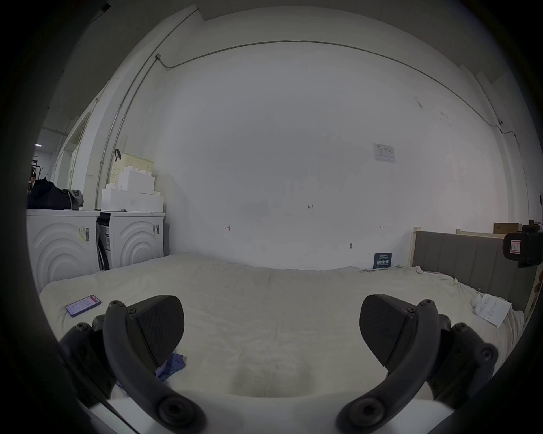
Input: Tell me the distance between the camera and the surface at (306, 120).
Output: 119 cm.
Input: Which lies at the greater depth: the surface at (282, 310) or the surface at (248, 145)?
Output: The surface at (248, 145).
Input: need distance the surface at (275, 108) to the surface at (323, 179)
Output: 77 cm.
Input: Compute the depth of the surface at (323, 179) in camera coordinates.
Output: 118 cm.
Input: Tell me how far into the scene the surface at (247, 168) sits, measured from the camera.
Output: 125 cm.
